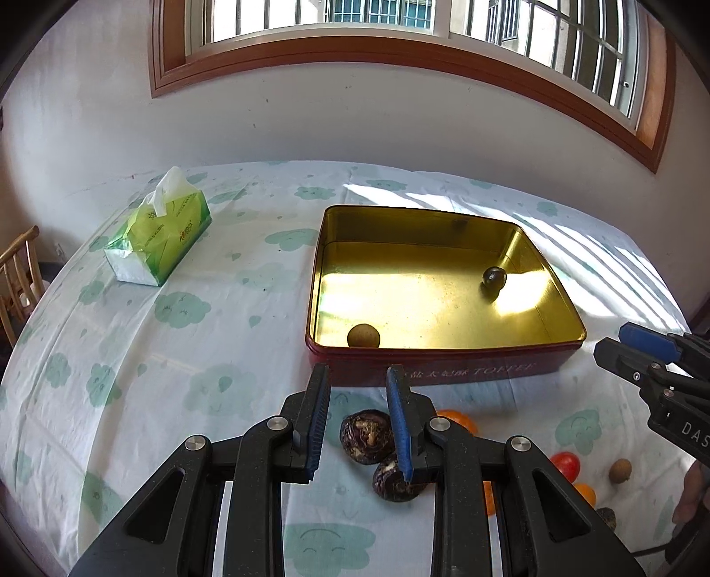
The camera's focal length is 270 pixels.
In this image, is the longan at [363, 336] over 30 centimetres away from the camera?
no
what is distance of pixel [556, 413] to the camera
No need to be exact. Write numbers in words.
eighteen centimetres
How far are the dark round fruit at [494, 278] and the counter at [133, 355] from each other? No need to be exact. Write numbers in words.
thirty-seven centimetres
